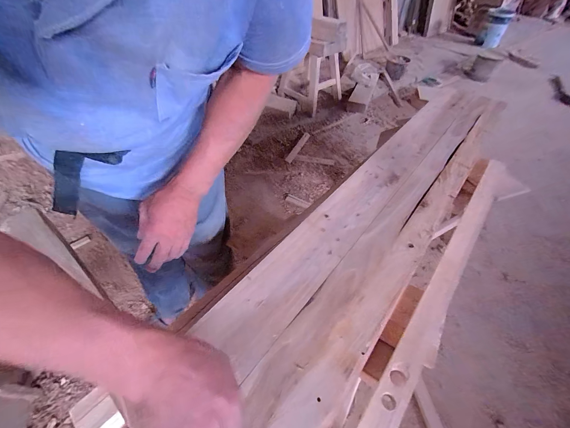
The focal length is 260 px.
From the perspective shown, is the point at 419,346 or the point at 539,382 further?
the point at 539,382

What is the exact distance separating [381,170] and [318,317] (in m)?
0.447

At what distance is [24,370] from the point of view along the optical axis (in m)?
0.943

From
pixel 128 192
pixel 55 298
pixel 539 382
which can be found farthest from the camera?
pixel 539 382

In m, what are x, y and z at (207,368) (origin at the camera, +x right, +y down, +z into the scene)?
(-0.080, 0.160, 0.265)

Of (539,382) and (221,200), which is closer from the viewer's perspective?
(221,200)

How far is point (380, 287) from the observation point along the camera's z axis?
1.537ft

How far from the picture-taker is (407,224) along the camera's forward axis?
57.8 centimetres

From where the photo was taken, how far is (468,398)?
0.907 meters

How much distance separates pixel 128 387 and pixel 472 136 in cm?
107.2

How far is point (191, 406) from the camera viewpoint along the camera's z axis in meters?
0.241

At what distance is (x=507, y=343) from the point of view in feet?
3.413

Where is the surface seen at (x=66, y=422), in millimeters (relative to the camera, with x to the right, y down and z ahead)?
(-723, 691, 847)

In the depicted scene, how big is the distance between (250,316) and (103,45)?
1.294ft

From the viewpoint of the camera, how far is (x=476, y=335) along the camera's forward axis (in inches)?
42.30

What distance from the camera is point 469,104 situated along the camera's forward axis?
1.018 metres

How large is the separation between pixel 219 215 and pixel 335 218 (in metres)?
0.282

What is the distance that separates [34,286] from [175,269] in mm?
847

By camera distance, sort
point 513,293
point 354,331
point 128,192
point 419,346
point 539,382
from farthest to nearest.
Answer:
point 513,293, point 539,382, point 419,346, point 128,192, point 354,331

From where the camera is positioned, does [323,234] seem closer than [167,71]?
No

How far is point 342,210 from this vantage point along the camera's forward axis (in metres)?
0.609

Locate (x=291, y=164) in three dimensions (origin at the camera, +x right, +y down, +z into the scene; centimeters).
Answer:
(4.6, -34.3, 178.6)

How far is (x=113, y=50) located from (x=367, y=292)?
47.1 centimetres
